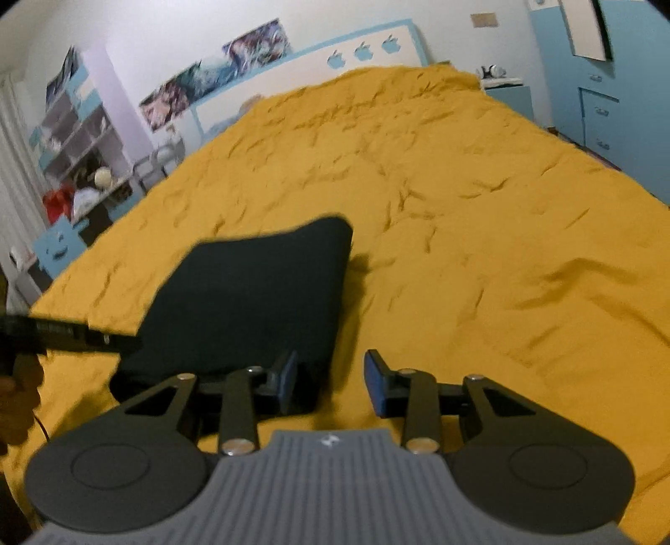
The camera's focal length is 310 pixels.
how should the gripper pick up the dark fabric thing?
pinch a raised edge gently and lift
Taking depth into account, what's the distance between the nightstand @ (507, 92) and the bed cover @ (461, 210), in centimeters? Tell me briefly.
Roughly 142.6 centimeters in a straight line.
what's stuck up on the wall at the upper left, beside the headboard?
colourful posters
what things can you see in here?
a bed with a yellow cover, a black cloth item, posters, shelves, a curtain, blue cabinets, gripper jaws and part of a hand
